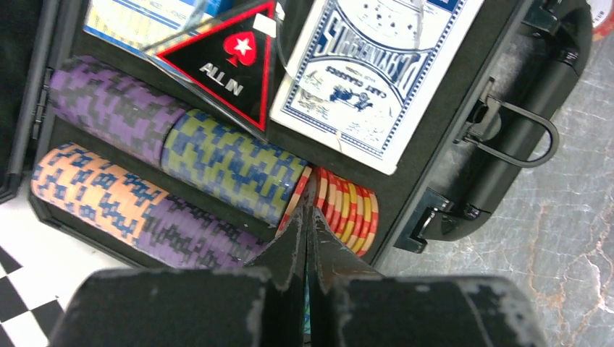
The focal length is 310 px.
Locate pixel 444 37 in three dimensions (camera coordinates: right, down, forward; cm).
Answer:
(5.7, -5.9, 13.4)

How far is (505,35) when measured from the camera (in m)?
0.136

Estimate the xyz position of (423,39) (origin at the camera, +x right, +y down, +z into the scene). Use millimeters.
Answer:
(48, -58, 135)

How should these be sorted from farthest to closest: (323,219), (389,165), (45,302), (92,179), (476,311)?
(45,302), (92,179), (389,165), (323,219), (476,311)

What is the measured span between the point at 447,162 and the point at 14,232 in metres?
0.292

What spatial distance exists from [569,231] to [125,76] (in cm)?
28.0

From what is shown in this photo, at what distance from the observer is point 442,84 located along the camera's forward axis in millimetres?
143

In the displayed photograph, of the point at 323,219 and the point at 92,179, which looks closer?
the point at 323,219

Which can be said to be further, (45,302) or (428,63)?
(45,302)

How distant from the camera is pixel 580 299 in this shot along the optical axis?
0.676 ft

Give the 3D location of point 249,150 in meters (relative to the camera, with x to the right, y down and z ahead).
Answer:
(-0.030, -0.012, 0.153)

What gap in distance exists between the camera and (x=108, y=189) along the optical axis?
0.167 meters

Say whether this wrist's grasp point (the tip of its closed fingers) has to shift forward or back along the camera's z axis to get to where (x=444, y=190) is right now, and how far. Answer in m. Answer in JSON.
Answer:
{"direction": "forward", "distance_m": 0.055}

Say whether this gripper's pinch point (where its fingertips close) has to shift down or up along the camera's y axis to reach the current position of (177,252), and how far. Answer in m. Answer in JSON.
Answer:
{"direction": "down", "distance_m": 0.022}

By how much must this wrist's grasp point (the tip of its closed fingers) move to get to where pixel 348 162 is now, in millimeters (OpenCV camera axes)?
(20, -25, 8)

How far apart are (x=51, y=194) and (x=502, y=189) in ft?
0.834

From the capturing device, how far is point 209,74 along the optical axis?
14.5 centimetres

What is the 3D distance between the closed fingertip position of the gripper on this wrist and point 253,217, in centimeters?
3.8

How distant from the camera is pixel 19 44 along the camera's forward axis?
173 millimetres

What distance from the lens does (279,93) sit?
14.9 centimetres

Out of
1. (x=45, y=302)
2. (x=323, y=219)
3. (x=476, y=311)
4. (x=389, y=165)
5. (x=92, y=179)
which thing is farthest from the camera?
(x=45, y=302)

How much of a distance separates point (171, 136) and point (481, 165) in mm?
170

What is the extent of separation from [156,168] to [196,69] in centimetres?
6.4

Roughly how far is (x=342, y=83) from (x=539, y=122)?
11.0cm

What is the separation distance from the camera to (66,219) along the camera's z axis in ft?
0.629

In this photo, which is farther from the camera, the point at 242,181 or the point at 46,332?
the point at 46,332

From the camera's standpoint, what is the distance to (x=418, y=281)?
33mm
